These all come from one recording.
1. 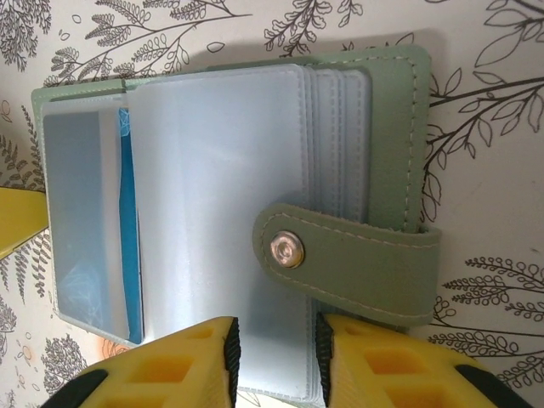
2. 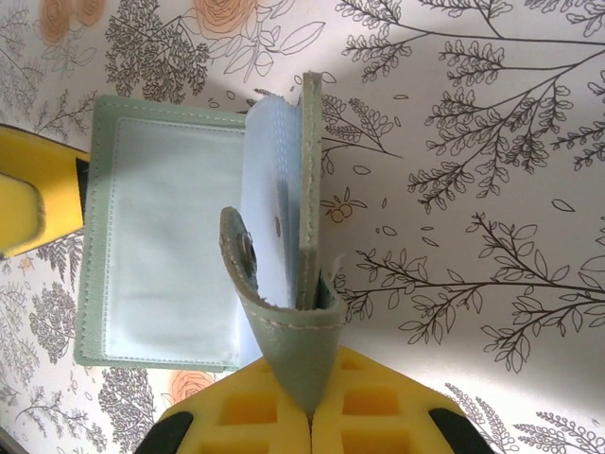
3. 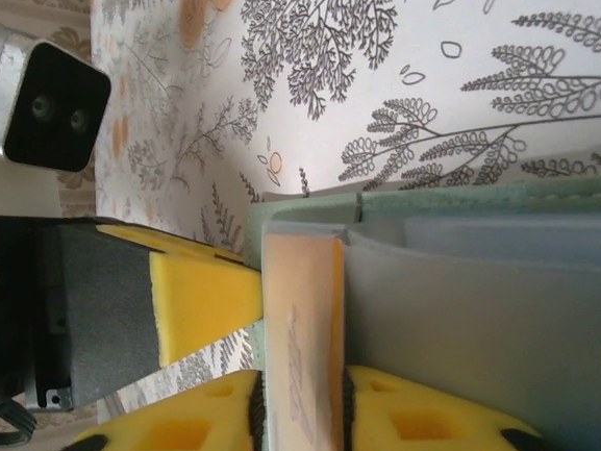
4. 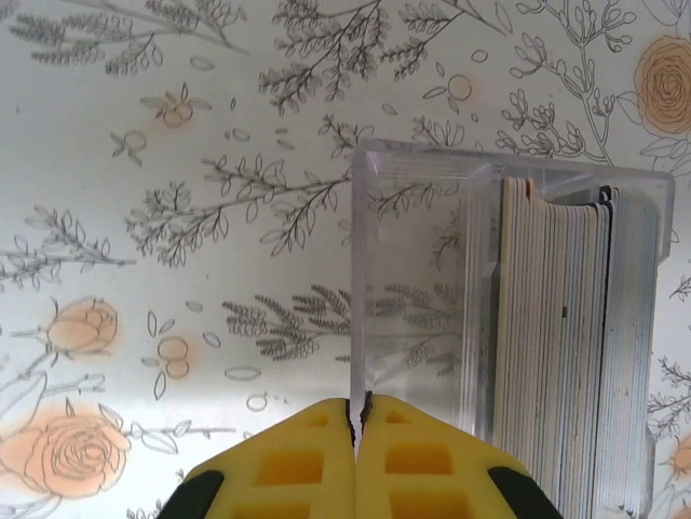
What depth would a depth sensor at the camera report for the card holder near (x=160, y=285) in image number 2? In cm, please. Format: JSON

{"value_cm": 14.7}

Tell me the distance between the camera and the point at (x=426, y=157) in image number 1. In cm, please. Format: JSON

{"value_cm": 8.0}

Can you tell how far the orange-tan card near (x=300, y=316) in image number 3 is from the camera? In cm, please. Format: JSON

{"value_cm": 10.7}

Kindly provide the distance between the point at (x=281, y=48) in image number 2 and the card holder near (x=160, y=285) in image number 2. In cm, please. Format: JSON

{"value_cm": 10.6}

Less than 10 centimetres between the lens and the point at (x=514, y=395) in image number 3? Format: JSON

{"value": true}

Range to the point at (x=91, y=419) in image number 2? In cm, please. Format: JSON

{"value_cm": 23.5}

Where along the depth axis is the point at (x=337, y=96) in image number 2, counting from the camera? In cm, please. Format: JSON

{"value_cm": 13.4}

